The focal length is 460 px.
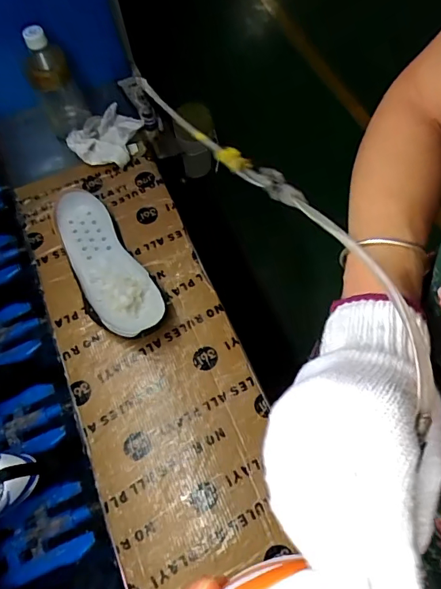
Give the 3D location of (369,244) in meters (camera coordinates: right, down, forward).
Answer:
(0.099, -0.033, 0.309)

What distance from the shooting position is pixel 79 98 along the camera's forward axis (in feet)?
2.559

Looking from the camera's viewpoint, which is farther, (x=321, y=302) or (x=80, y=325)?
(x=321, y=302)

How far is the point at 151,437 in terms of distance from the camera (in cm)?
58.4

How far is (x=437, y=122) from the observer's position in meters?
0.329

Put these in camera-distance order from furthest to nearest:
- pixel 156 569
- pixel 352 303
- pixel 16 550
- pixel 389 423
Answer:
pixel 16 550 > pixel 156 569 > pixel 352 303 > pixel 389 423

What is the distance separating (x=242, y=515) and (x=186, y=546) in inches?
2.84

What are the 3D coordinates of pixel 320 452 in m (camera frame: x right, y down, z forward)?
(0.046, 0.072, 0.212)

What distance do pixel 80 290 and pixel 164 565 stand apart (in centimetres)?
36.7

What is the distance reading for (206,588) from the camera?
0.228 meters

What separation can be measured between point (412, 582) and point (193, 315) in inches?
18.94

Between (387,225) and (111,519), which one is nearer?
(387,225)

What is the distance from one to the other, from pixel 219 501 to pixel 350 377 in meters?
0.397

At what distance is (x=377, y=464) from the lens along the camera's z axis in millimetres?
197

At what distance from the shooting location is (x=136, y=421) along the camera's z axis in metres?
0.595

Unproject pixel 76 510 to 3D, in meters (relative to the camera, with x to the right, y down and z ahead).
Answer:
(-0.180, 0.271, 0.583)

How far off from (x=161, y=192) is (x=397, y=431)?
609 millimetres

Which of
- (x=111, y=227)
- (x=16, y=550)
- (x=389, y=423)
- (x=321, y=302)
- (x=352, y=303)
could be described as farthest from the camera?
(x=321, y=302)

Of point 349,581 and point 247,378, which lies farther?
point 247,378

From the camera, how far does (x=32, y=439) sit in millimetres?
632

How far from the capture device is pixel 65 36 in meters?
1.001

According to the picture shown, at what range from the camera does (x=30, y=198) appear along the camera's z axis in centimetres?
73.2

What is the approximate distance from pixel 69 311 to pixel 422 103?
511 millimetres
